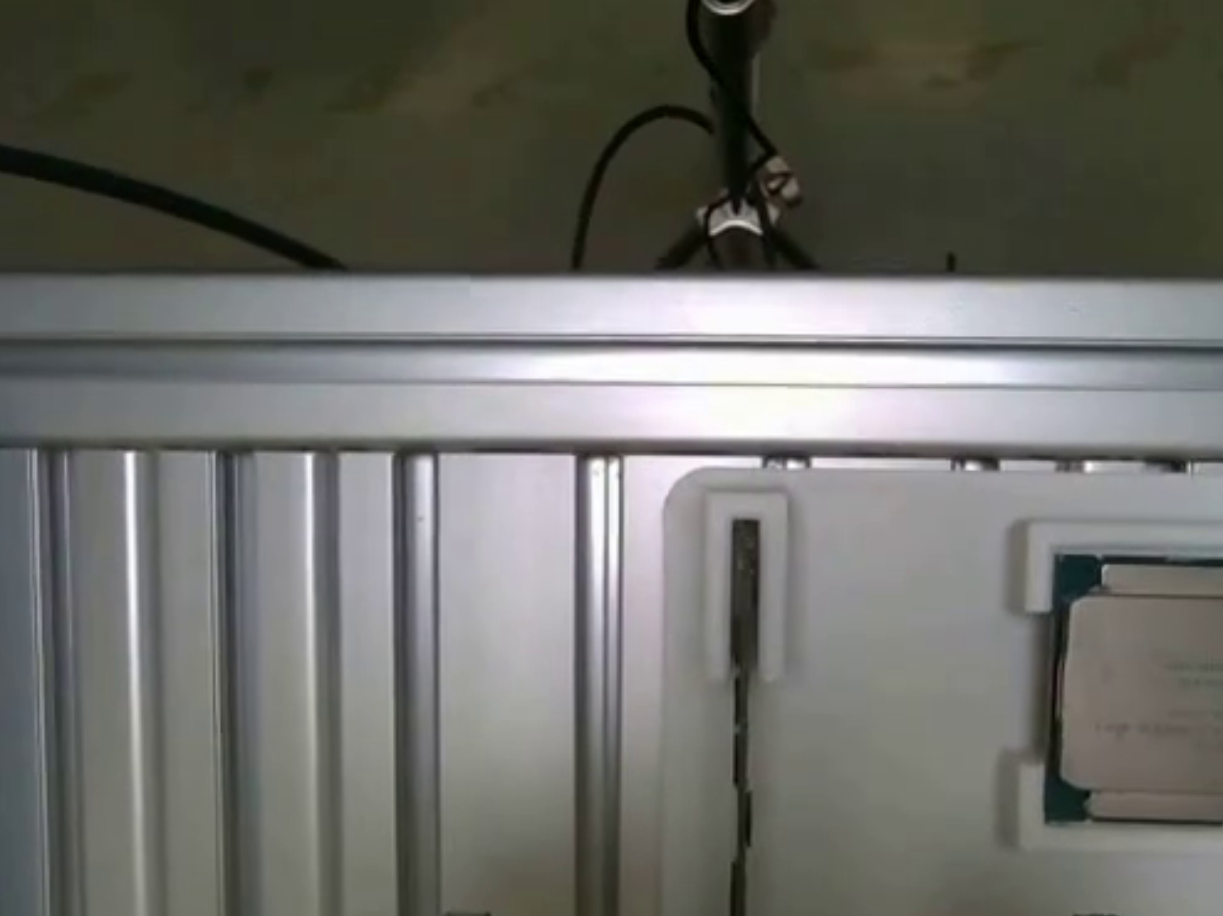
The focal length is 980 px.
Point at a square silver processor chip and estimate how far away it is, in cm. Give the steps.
Pixel: (1172, 682)
Edges: (1171, 794), (1176, 598)
Size in pixels = sqrt((1176 - 1171)**2 + (794 - 598)**2) = 196 px
Physical size ~ 3.8 cm
Distance = focal length * physical size / size in pixels = 980 * 3.8 / 196 = 19.0 cm
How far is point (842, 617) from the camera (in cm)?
20.1
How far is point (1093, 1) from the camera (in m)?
1.043
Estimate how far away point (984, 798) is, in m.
0.200
